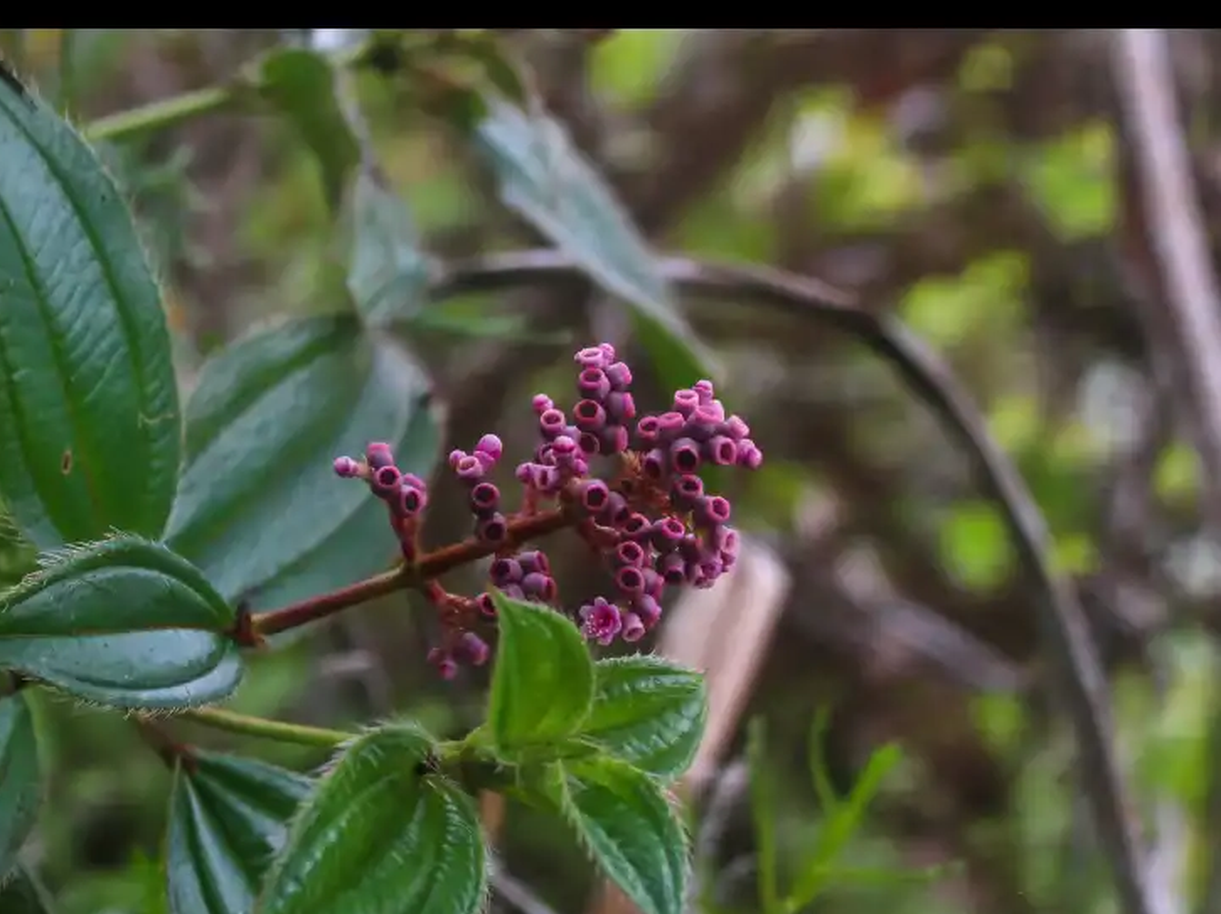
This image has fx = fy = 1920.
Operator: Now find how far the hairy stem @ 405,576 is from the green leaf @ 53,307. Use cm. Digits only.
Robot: 6.5
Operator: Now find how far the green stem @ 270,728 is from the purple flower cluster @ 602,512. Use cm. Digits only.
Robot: 5.9
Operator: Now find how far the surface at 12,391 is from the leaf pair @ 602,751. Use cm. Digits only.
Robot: 9.9
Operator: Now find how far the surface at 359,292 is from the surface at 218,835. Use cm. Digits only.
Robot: 11.7
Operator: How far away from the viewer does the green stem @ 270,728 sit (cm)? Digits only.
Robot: 28.1
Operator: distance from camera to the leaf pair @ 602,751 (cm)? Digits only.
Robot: 25.9
